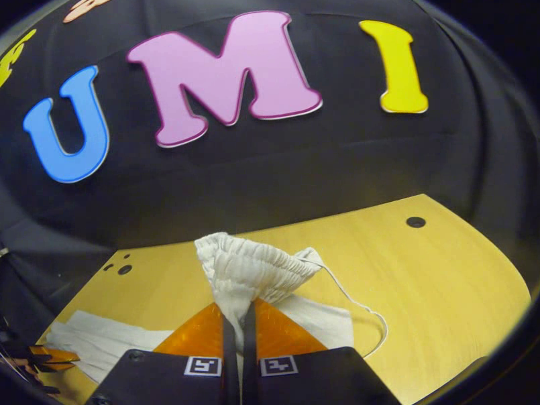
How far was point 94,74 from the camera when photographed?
0.288 metres

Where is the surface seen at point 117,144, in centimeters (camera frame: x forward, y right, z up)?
(41.0, -36.4, 16.6)

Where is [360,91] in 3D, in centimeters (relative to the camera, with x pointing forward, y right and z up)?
(42.7, 23.2, 30.2)

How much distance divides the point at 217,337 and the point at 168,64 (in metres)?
0.512

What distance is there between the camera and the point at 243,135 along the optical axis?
0.459 m

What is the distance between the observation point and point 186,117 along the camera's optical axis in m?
0.408

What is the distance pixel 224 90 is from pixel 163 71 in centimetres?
14.7

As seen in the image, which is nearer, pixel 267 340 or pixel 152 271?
pixel 267 340

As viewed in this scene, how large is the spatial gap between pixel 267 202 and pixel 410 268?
0.405 m

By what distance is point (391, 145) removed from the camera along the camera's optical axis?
526mm

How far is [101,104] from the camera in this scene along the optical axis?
341 millimetres

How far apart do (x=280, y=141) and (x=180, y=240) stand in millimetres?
461

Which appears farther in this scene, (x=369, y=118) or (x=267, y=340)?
(x=369, y=118)

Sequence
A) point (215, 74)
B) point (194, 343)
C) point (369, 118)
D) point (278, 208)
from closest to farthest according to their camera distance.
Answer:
point (194, 343) → point (215, 74) → point (369, 118) → point (278, 208)

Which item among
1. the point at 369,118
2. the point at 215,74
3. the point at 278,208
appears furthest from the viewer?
the point at 278,208

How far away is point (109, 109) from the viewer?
35.4 centimetres

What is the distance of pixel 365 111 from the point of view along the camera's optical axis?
45.9 centimetres

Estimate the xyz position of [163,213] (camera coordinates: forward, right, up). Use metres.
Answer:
(0.562, -0.304, -0.036)

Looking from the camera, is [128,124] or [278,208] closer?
[128,124]

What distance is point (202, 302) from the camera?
1.320ft

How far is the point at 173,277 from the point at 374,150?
0.683 metres

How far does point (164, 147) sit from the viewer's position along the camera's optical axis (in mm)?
443

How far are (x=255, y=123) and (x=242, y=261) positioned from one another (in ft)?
1.287
